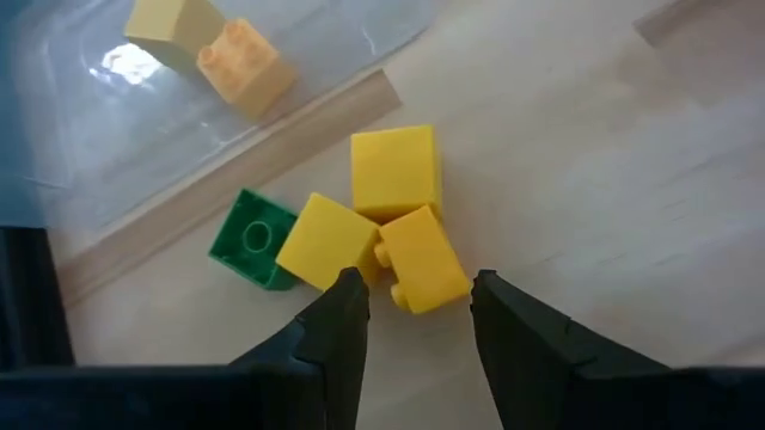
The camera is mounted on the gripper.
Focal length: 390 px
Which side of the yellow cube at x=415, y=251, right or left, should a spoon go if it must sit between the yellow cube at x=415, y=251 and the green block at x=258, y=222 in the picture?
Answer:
Left
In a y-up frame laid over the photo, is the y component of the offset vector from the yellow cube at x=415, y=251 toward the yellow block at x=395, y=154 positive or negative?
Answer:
Positive
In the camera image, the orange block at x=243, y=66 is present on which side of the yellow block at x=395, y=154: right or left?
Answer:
Left
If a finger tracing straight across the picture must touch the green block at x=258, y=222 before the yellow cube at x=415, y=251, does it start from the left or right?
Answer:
Left
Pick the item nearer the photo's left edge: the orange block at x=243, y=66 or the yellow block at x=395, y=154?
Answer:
The orange block
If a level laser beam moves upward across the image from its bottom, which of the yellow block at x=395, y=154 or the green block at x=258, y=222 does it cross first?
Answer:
The green block
